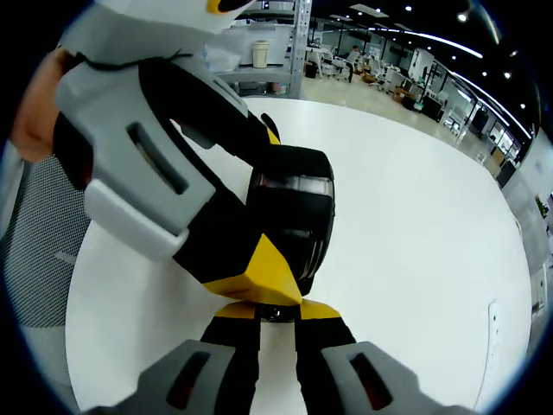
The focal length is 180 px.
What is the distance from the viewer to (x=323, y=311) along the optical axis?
0.084 m

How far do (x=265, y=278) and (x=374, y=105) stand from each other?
3.602 meters

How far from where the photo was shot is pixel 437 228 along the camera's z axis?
17.7cm

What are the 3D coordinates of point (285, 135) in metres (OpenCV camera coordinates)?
(0.007, -0.116, 0.254)

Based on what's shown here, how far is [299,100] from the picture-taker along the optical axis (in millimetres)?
347

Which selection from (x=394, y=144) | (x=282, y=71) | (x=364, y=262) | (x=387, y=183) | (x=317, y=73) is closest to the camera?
(x=364, y=262)

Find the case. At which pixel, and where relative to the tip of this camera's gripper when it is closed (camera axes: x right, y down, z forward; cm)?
[289,216], offset (0.0, -6.1, -4.5)

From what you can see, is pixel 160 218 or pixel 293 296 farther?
pixel 293 296

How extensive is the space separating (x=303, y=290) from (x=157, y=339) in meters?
0.127

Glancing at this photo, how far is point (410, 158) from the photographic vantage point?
0.261 m

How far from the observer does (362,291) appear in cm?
13.4

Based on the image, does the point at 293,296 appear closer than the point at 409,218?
Yes

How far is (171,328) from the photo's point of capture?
10.5 cm

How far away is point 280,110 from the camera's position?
0.308m

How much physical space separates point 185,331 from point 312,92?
10.631 ft

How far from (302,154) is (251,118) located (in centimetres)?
4.8

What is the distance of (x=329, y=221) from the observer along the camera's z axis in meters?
0.082

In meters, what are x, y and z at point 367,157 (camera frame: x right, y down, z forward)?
(0.128, -0.082, 0.240)
